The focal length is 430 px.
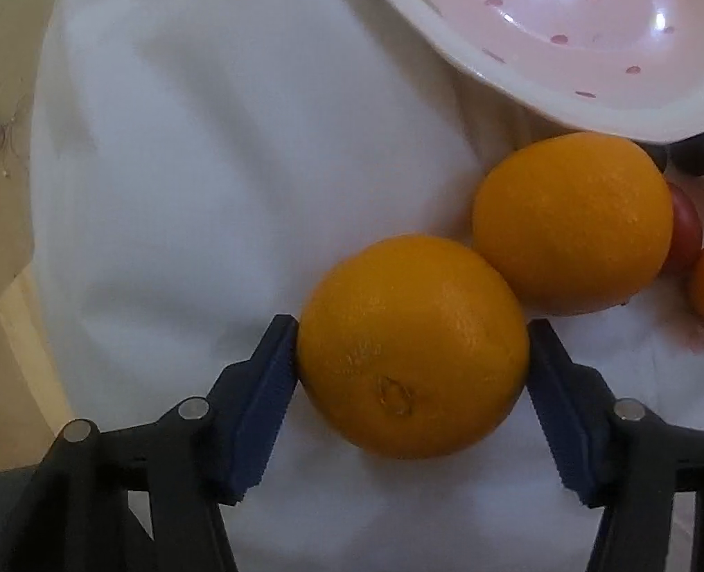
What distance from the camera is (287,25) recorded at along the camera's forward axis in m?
0.119

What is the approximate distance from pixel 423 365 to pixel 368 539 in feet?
0.267

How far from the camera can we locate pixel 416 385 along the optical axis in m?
0.095

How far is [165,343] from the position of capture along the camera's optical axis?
132mm

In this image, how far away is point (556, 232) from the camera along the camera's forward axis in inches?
3.91

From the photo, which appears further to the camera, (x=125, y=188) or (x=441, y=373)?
(x=125, y=188)

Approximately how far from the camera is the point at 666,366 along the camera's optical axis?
0.425 feet

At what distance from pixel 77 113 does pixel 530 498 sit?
214mm

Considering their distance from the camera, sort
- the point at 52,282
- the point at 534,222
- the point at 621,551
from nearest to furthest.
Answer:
the point at 621,551, the point at 534,222, the point at 52,282

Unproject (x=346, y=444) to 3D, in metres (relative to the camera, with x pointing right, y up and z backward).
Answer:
(-0.003, -0.052, -0.133)

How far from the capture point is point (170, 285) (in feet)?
0.427

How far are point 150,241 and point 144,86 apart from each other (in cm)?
5.3

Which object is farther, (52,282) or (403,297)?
(52,282)

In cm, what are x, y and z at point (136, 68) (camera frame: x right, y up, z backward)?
(-7.9, 7.2, -12.3)

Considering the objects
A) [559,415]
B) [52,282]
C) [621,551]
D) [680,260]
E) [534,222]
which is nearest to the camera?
[621,551]

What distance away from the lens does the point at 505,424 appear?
132 millimetres

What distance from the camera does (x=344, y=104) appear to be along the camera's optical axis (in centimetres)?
12.6

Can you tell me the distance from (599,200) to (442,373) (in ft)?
0.194

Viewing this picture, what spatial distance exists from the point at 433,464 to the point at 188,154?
5.02 inches

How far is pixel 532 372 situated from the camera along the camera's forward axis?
10.0 cm

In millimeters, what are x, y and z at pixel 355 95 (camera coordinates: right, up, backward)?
(0, 60, -126)

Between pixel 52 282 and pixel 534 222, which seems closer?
pixel 534 222

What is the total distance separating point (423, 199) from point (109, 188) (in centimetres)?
10.7
